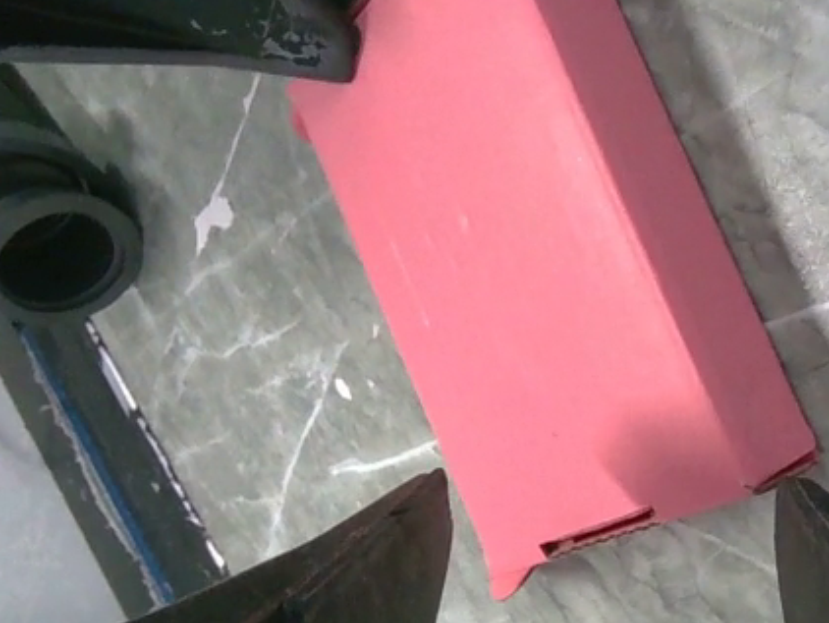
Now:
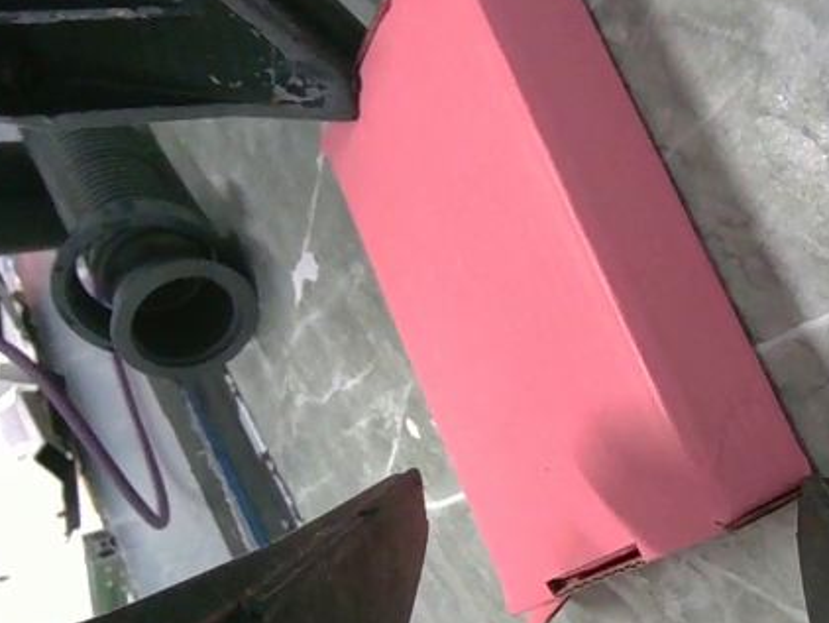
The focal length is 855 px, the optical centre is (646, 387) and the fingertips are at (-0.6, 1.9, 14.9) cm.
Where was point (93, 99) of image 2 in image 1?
[41, 30]
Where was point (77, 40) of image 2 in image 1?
out of view
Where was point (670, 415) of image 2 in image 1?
[708, 394]
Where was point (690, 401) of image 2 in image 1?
[723, 381]
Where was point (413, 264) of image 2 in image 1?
[404, 230]
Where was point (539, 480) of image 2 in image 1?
[543, 446]
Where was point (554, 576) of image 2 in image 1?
[550, 539]
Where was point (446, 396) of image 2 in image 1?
[432, 361]
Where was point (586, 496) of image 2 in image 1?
[596, 463]
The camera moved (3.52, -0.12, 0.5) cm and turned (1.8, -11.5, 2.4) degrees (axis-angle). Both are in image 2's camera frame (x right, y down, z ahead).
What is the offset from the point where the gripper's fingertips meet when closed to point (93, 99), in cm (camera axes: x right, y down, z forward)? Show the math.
In image 1: (41, 30)
Lens distortion: small
Without the rotation = (41, 30) rotated by (-1.8, 11.5, -2.4) degrees = (263, 117)
Shift in x = 263 - 93 = 170 px
Pixels from centre = 263 - 646 = -383 px
Depth = (focal length * move right - pixels from centre * move ahead) / shift = (855 * 3.52 - (-383) * 0.5) / 170 = (3009.6 - (-191.5)) / 170 = 3201.1 / 170 = 18.8 cm
Right of the camera ~ -12.3 cm
Down from the camera ~ -6.4 cm
From the fingertips = (right, down, depth) - fingertips = (-12.3, -6.4, 18.8) - (-0.6, 1.9, 14.9) = (-11.7, -8.3, 3.9) cm
Between the fingers? no
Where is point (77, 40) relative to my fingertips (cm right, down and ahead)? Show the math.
In image 1: out of view, so can't triangulate
Estimated depth ~ 18.3 cm
Right of the camera = (x - centre x) * depth / focal length = (77 - 646) * 18.3 / 855 = -12.2 cm
Down from the camera = (y - centre y) * depth / focal length = (40 - 387) * 18.3 / 855 = -7.4 cm
From the fingertips = (right, down, depth) - fingertips = (-12.2, -7.4, 18.3) - (-0.6, 1.9, 14.9) = (-11.6, -9.3, 3.4) cm
Between the fingers? no
